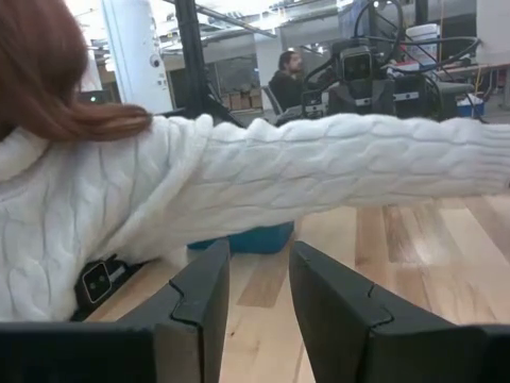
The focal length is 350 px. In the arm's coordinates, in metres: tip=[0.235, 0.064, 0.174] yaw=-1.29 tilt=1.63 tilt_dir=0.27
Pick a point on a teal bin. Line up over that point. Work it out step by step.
Teal bin: pixel (265, 239)
Going straight down, the gripper lands: below the image
Error right in the image ≈ 0.026 m
Error up in the image ≈ 0.381 m
Image right, in the arm's axes = (cos(yaw), sin(yaw)) = (cos(-1.29), sin(-1.29)) = (0.277, -0.961)
Image up, in the arm's axes = (-sin(yaw), cos(yaw)) = (0.961, 0.277)
Move = error right * image right + error up * image up = 0.026 * (0.277, -0.961) + 0.381 * (0.961, 0.277) = (0.373, 0.081) m
Target = tip + move = (0.235, 0.064) + (0.373, 0.081) = (0.608, 0.145) m
Distance to move = sqrt(0.373^2 + 0.081^2) = 0.382 m
Already lined up (within 0.02 m)? 0.382 >= 0.02, so no
